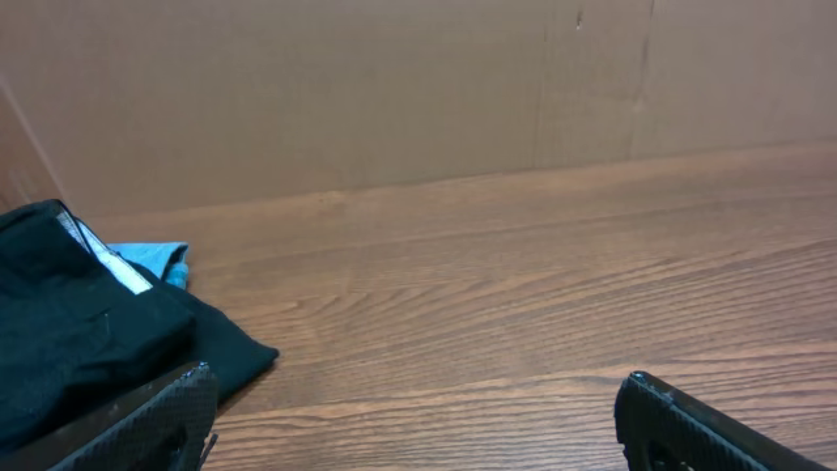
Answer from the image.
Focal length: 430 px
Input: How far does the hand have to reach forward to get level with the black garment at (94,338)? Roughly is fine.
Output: 14 centimeters
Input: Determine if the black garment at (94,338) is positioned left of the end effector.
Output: yes
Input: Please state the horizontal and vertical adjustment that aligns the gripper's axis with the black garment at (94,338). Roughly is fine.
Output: 20 centimeters left / 10 centimeters down
